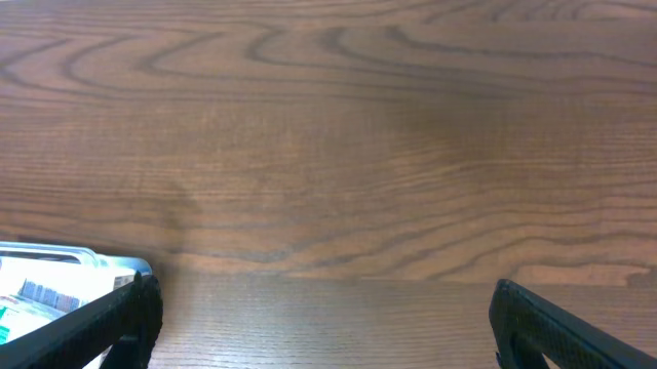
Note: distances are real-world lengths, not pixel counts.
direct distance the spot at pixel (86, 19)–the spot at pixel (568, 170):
59.8 cm
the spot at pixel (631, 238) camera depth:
31.5 cm
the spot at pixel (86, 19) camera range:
42.8 cm
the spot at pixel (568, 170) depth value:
33.5 cm
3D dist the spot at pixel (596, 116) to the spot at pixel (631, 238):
12.7 cm
